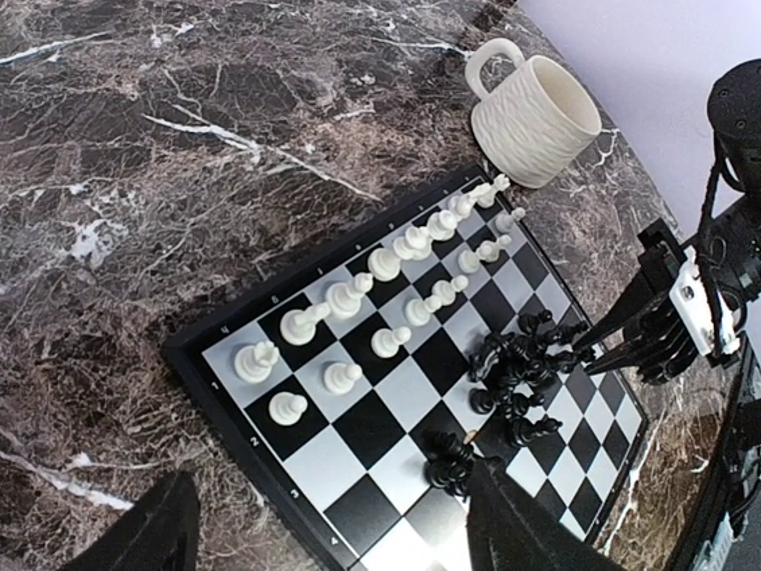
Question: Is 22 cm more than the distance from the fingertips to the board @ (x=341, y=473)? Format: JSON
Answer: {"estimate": true}

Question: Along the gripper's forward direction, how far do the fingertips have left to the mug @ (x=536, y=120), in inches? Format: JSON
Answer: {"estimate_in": 11.6}

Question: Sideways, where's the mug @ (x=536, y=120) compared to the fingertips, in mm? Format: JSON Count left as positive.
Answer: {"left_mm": -172}

